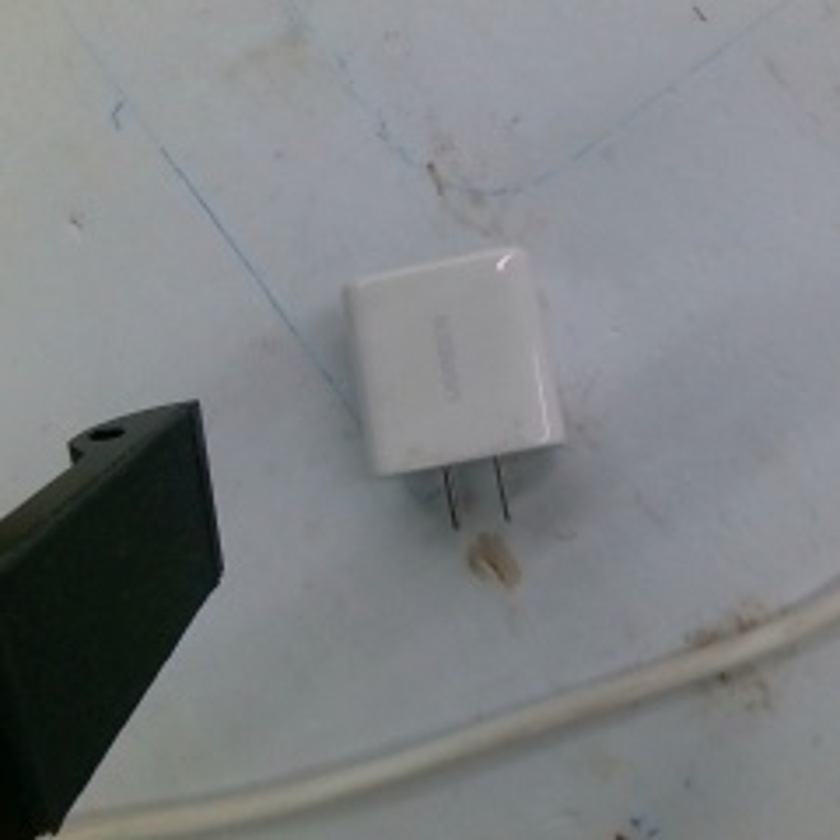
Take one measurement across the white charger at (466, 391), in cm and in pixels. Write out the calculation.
Physical span ≈ 4.4 cm
Edge pixels: (364, 412), (549, 375)
Apparent span = √((549 − 364)² + (412 − 375)²) = 189 px
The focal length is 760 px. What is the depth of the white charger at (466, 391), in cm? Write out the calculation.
Depth = focal length × physical span ÷ apparent span = 760 × 4.4 ÷ 189 = 17.7 cm
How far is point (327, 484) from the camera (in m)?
0.204
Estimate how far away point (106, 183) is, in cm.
21.7
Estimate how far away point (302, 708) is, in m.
0.199
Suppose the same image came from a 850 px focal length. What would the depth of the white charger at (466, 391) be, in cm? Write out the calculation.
Depth = focal length × physical span ÷ apparent span = 850 × 4.4 ÷ 189 = 19.8 cm
